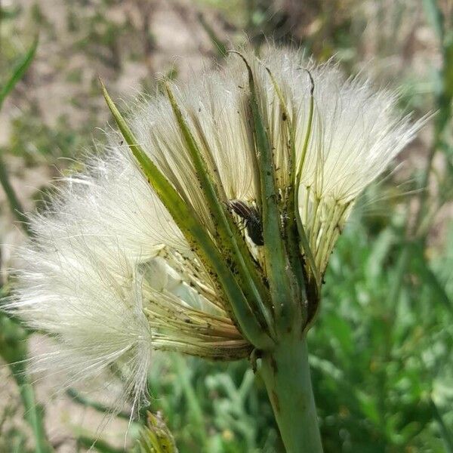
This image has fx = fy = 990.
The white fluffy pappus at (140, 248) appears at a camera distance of 7.5 in.
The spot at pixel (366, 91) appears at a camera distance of 8.0 in.
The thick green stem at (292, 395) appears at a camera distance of 6.9 in.
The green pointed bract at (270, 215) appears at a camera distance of 6.8 in.
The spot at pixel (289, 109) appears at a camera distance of 7.1 in.
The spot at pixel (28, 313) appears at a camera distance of 7.6 in.
